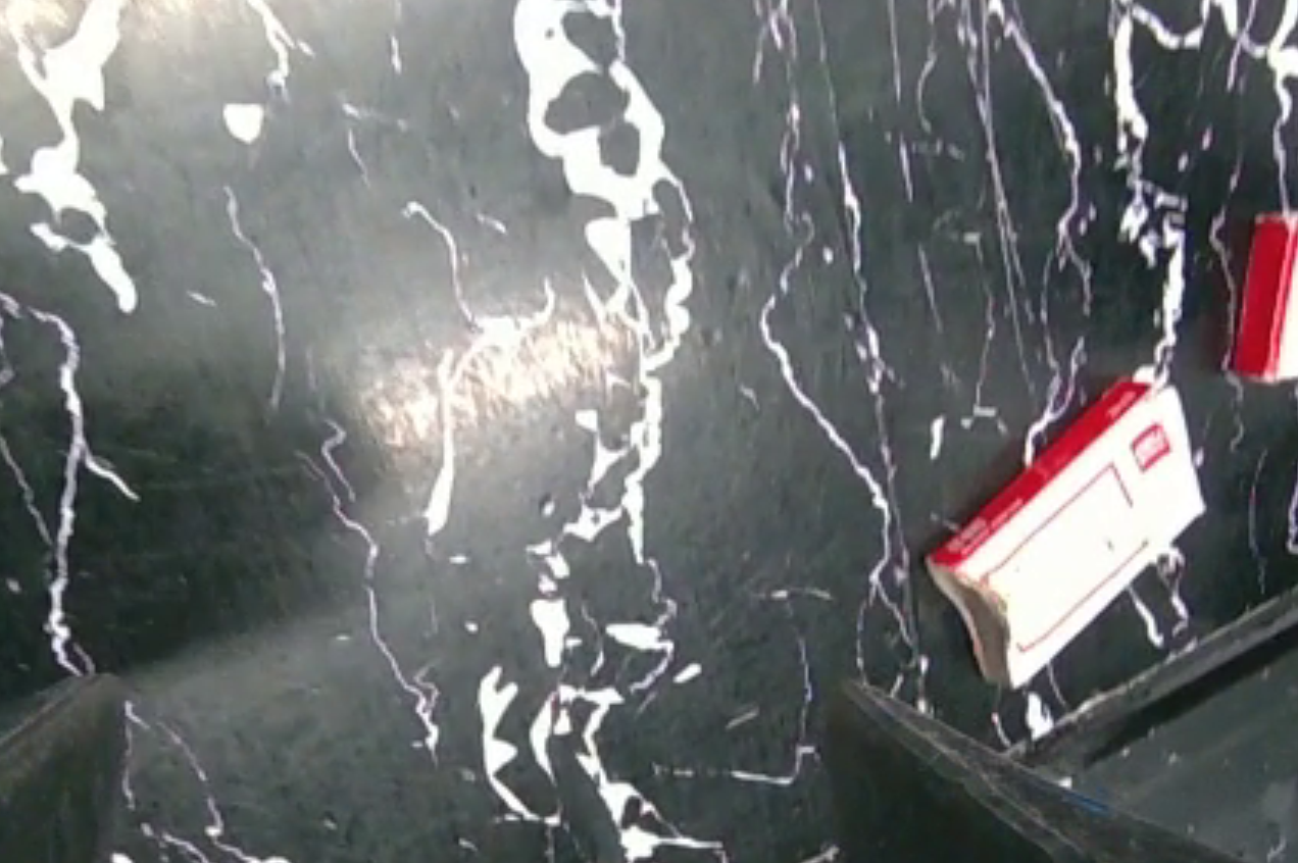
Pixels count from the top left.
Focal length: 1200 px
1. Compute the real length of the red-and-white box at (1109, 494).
Looks like 6.9 cm.
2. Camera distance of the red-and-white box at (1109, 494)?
About 27.6 cm.
